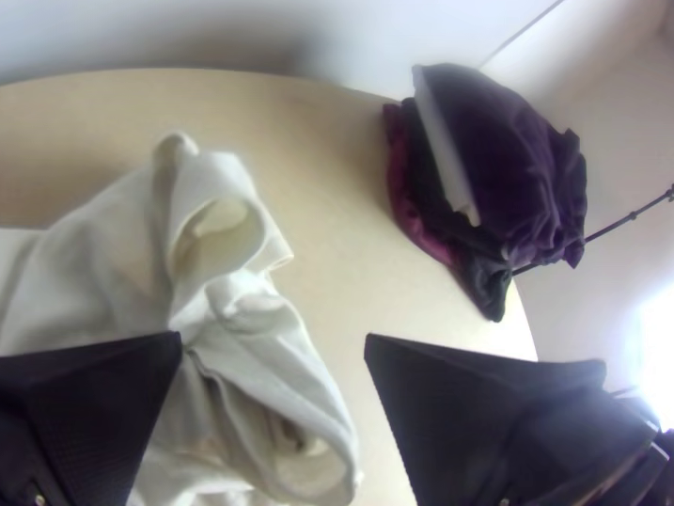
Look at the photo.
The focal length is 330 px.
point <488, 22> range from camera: 0.51 metres
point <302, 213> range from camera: 0.25 metres
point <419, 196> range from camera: 0.32 metres
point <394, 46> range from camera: 0.52 metres
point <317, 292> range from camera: 0.23 metres
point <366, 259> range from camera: 0.28 metres
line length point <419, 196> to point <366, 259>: 0.10 metres
